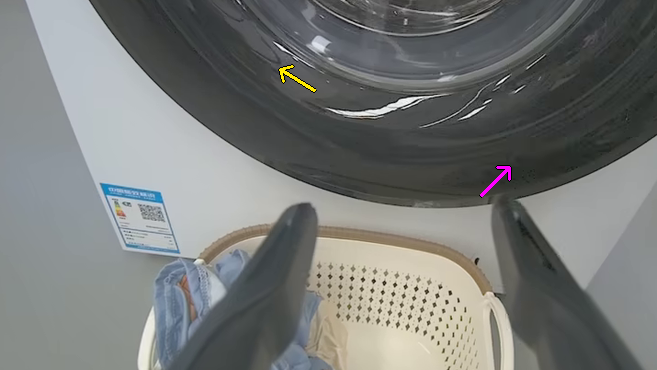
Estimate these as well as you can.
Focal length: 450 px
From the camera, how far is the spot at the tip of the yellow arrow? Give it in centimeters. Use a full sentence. The spot at the tip of the yellow arrow is at a depth of 36.8 cm.
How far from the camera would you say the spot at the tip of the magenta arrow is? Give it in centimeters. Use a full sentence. Judging by eye, the spot at the tip of the magenta arrow is 35.7 cm from the camera.
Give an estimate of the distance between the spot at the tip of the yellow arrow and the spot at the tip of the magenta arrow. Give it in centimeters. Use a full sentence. The vector from the spot at the tip of the yellow arrow to the spot at the tip of the magenta arrow has a length of 20.3 cm.
